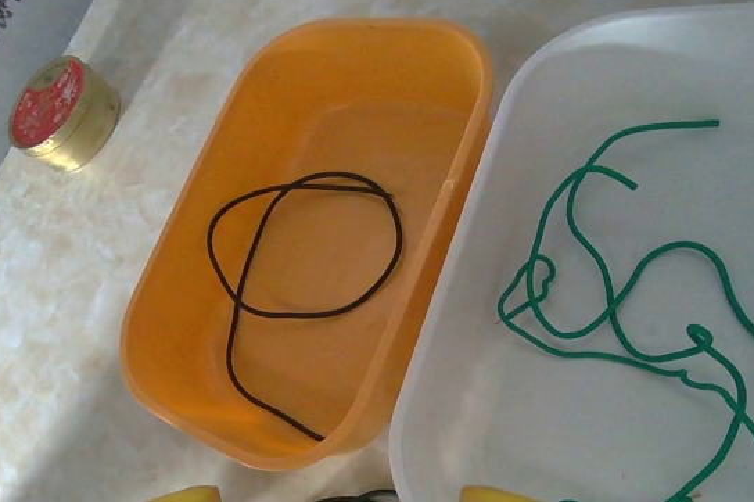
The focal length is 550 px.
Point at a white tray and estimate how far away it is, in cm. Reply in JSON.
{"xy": [492, 412], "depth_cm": 26.8}
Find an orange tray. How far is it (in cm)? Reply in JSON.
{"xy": [381, 100], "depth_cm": 35.3}
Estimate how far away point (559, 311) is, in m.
0.27
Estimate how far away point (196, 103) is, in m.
0.45
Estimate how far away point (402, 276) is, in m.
0.31
